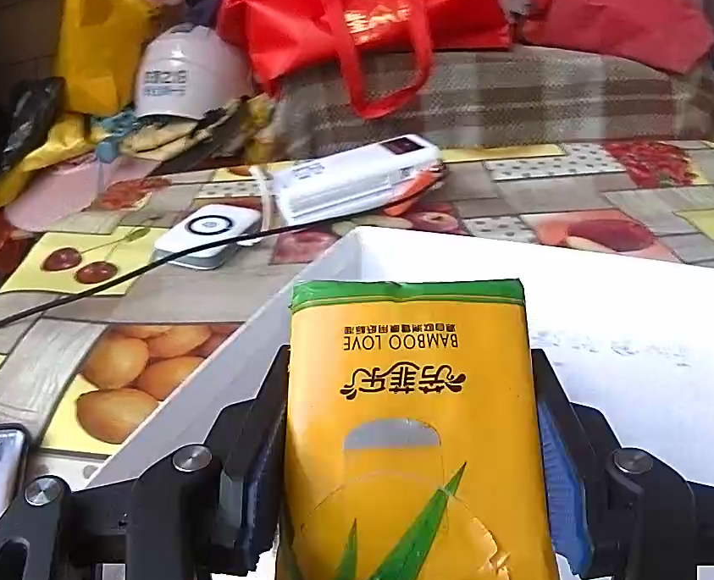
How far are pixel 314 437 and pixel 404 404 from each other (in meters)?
0.018

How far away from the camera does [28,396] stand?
0.247 meters

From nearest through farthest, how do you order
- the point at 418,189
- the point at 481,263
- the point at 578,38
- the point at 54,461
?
the point at 54,461, the point at 481,263, the point at 418,189, the point at 578,38

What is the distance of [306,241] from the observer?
424 mm

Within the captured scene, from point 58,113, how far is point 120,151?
0.166 meters

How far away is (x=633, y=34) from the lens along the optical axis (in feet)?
2.055

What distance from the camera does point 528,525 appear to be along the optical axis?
83 mm

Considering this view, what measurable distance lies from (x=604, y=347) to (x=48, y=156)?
833mm

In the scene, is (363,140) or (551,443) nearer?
(551,443)

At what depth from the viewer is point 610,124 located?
69.2cm

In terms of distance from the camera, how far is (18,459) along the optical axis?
0.197 meters

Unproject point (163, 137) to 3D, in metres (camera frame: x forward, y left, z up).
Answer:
(0.750, 0.305, 0.229)

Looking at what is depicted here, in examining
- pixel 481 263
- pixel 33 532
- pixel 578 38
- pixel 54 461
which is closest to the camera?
pixel 33 532

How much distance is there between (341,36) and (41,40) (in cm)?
70.0

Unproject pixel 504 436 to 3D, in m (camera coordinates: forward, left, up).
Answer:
(0.091, -0.026, -0.027)

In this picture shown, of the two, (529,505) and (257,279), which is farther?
(257,279)

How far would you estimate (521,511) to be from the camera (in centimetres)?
8.4

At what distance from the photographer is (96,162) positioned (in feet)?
2.367

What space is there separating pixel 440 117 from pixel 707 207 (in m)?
0.399

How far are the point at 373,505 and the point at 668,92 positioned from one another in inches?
31.71

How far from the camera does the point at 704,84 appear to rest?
63.9 centimetres

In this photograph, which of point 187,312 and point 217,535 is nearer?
point 217,535

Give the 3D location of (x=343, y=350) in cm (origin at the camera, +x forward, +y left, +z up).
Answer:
(10.1, 0.3, -1.2)
